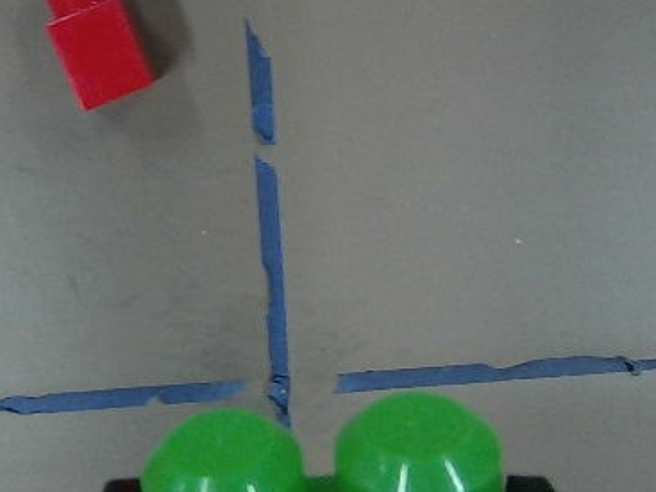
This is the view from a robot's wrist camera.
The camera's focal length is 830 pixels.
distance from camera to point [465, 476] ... 5 in.
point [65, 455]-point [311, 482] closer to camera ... Point [311, 482].
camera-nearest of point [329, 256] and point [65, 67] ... Point [65, 67].
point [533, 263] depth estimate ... 16 in.
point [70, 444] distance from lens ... 16 in.
